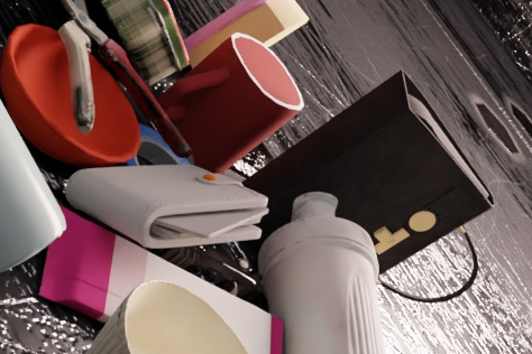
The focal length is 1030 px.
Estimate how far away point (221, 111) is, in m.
0.822
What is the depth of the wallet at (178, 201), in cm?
69.2
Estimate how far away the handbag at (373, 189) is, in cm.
88.3
